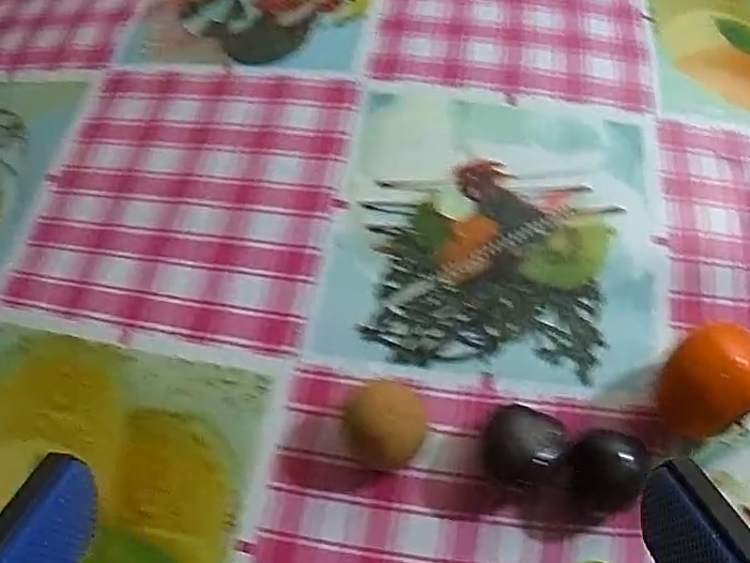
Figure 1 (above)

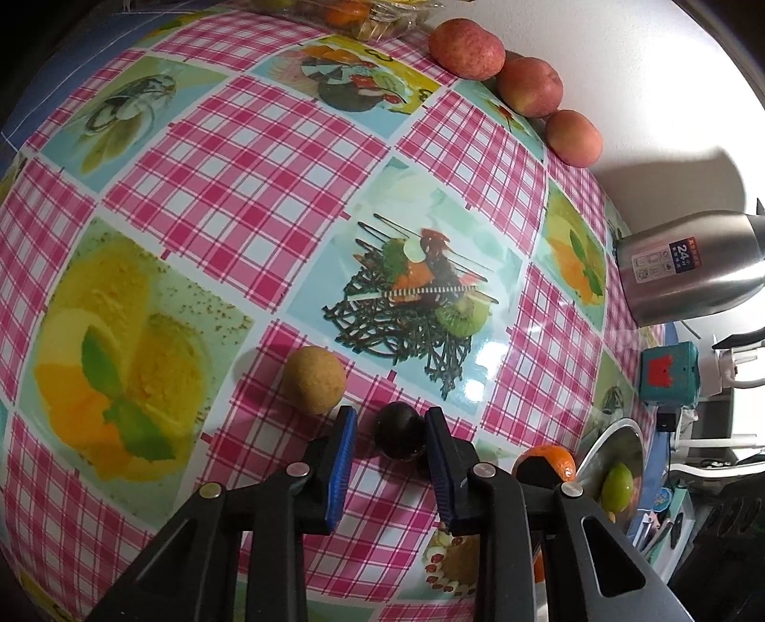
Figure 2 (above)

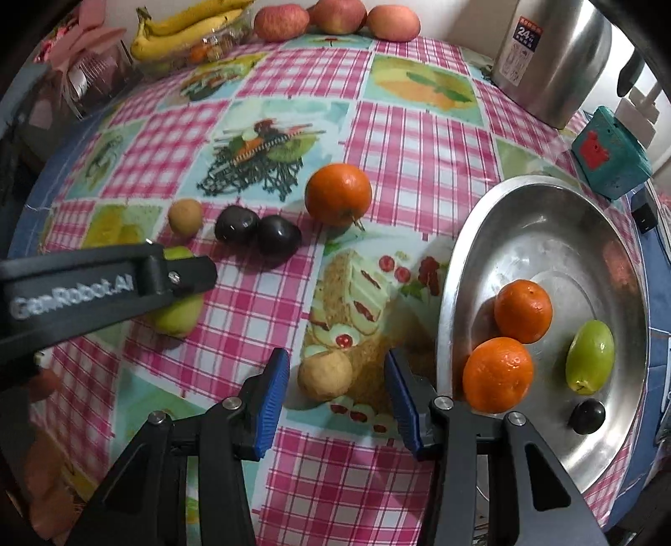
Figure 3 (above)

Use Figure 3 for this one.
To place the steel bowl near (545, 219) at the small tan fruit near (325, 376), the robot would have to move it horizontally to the left in the image.
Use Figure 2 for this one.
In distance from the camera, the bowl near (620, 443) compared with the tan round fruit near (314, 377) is farther.
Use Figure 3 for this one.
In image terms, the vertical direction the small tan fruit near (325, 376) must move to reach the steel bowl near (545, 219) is up.
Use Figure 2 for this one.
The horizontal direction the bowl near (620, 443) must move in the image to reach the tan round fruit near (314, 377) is left.
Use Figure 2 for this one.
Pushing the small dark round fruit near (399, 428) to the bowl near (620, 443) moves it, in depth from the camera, farther
